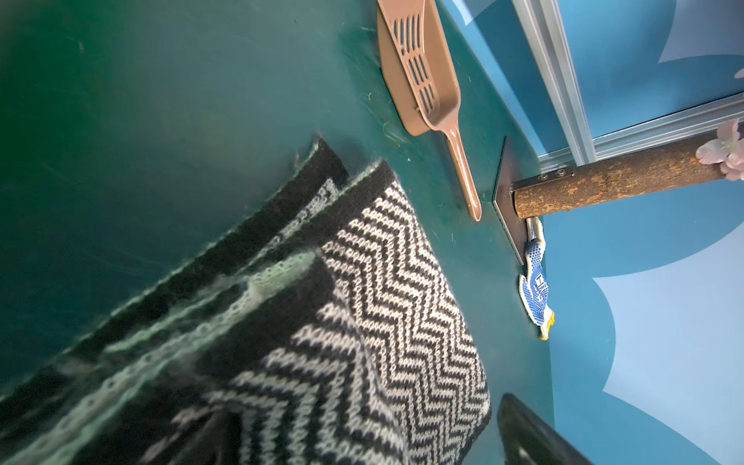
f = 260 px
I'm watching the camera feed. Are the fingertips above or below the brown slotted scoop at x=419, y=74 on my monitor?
below
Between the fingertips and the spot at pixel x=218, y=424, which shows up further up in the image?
the fingertips
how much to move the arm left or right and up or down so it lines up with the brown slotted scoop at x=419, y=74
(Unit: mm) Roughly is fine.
43 mm to the right and 107 mm up
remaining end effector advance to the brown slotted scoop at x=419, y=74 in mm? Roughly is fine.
about 189 mm
